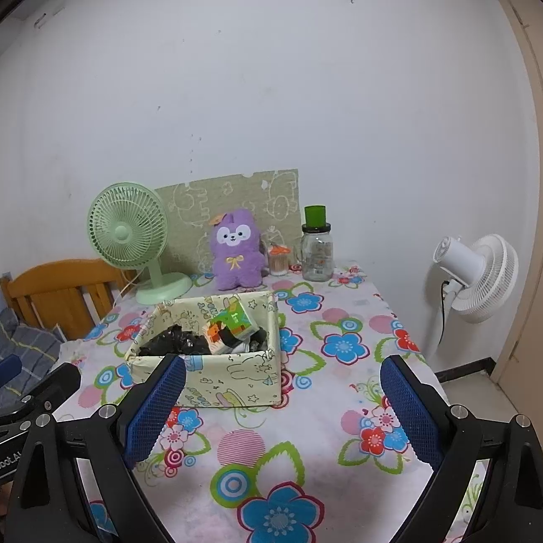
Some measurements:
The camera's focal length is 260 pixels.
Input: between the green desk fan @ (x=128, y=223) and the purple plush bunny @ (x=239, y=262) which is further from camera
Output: purple plush bunny
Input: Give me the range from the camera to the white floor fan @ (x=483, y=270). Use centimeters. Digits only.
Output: 58.4
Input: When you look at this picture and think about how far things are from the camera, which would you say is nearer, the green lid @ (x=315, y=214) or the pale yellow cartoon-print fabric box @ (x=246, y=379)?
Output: pale yellow cartoon-print fabric box
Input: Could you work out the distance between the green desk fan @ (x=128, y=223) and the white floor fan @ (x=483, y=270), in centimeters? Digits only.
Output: 94.1
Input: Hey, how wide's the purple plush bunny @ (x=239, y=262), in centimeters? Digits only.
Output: 12.4
